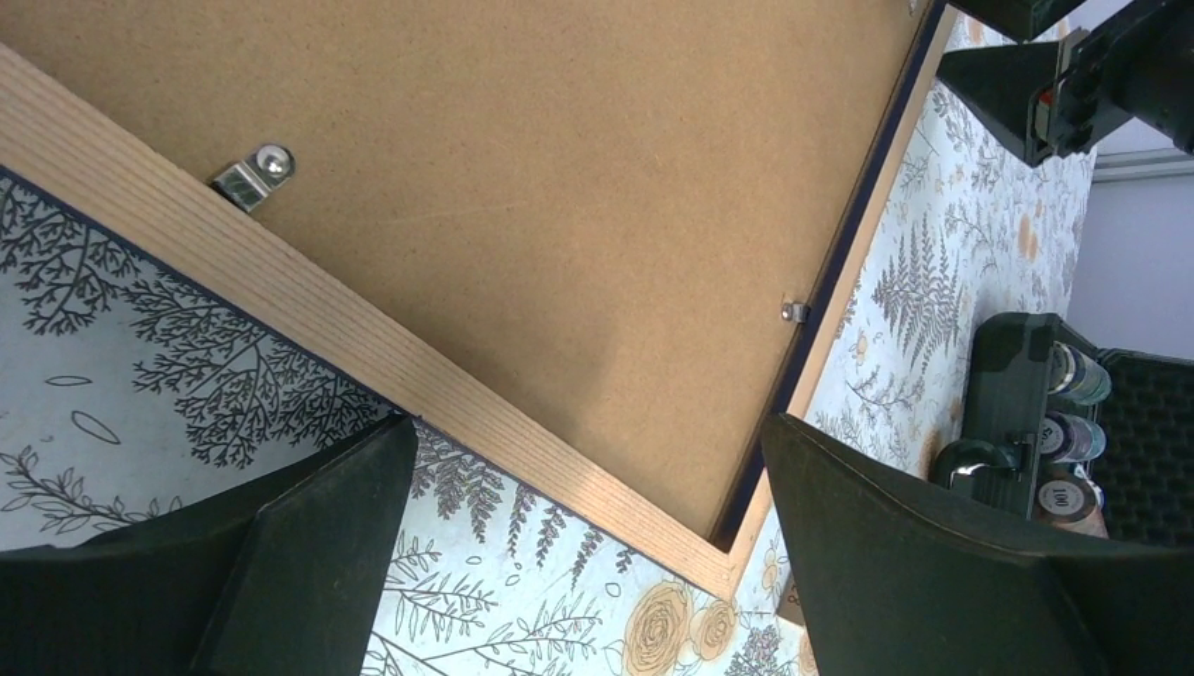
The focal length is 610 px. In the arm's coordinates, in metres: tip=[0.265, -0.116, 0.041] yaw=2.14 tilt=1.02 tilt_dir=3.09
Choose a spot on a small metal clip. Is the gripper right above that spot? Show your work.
Small metal clip: pixel (255, 176)
Going straight down, the gripper lands at: (532, 406)
Gap right in the image ≈ -0.065 m
Gap up in the image ≈ 0.054 m
Image right, in the arm's axes = (cos(yaw), sin(yaw)) = (cos(2.14), sin(2.14)) = (-0.539, 0.842)
Image up, in the arm's axes = (-sin(yaw), cos(yaw)) = (-0.842, -0.539)
Move = gap right × image right + gap up × image up = -0.065 × (-0.539, 0.842) + 0.054 × (-0.842, -0.539) = (-0.010, -0.084) m
Target = tip + move = (0.265, -0.116) + (-0.010, -0.084) = (0.255, -0.200) m
Length of the move = √((-0.010)² + (-0.084)²) = 0.085 m
Lined up (within 0.02 m)? 0.085 ≥ 0.02, so no
